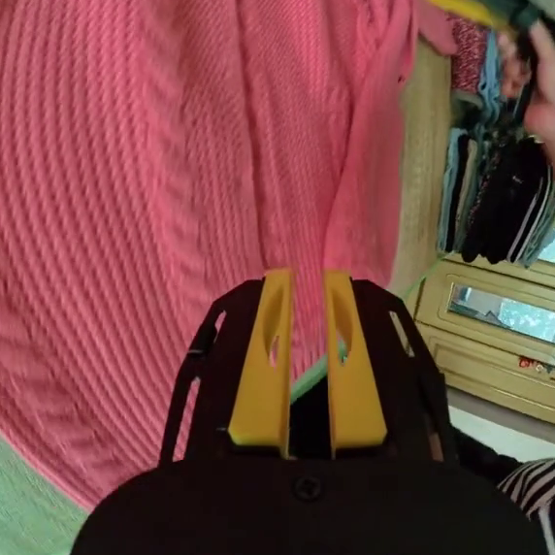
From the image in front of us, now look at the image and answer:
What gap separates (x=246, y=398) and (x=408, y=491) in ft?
0.157

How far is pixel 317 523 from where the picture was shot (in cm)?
3.9

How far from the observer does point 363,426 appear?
6.2 cm

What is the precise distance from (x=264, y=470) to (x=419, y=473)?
34 mm

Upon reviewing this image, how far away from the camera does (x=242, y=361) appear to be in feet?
0.270

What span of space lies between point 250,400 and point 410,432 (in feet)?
0.145

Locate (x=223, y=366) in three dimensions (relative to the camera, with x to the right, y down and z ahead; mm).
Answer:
(-17, 27, 81)

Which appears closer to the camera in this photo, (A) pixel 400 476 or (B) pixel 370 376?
(A) pixel 400 476

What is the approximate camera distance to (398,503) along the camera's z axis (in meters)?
0.040

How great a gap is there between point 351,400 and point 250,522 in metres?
0.041

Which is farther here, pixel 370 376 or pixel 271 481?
pixel 370 376

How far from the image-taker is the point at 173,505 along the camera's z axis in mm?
43

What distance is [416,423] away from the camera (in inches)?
2.35

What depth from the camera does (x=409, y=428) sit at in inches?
2.32

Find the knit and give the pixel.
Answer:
[130,147]

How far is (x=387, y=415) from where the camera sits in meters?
0.063

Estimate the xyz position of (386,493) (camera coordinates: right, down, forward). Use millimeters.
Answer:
(21, 45, 42)
